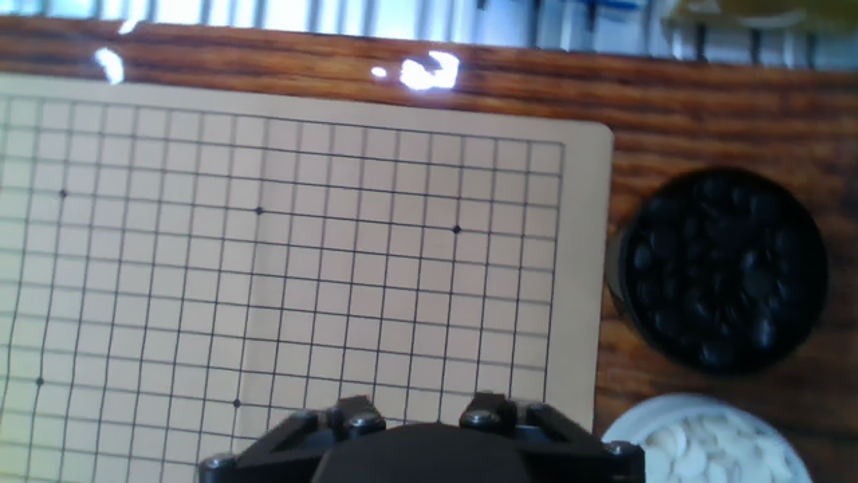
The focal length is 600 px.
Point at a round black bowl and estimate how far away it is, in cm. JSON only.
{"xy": [716, 273], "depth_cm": 38.7}
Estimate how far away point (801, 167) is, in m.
0.427
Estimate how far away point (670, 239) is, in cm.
38.3
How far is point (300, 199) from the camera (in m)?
0.431
